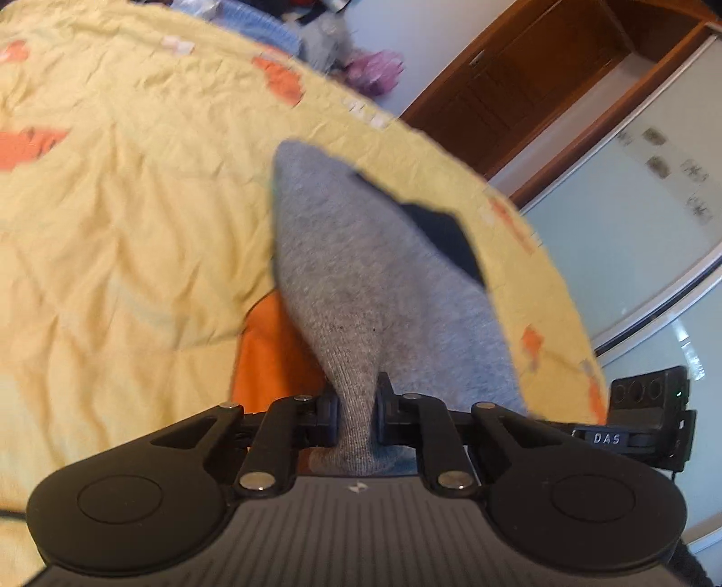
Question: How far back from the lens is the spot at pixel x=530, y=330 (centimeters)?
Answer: 43.8 centimeters

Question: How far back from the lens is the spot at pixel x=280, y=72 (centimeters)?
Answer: 42.6 centimeters

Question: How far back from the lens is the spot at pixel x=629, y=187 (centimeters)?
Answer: 94.3 centimeters

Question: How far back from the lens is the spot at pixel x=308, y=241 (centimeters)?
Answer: 19.1 centimeters

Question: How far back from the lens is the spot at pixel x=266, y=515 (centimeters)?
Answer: 4.9 centimeters

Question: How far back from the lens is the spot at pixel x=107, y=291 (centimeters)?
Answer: 13.5 centimeters

